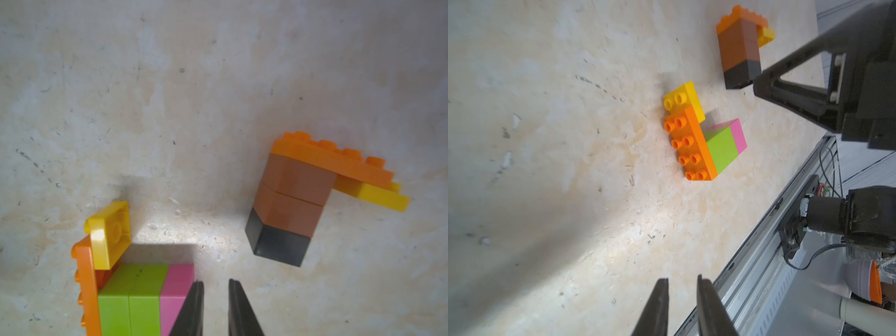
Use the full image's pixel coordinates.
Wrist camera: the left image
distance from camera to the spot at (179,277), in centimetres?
13 cm

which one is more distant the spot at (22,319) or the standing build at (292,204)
The spot at (22,319)

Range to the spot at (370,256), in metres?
0.15 m

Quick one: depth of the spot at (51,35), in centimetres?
12 cm

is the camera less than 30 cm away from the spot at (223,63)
Yep

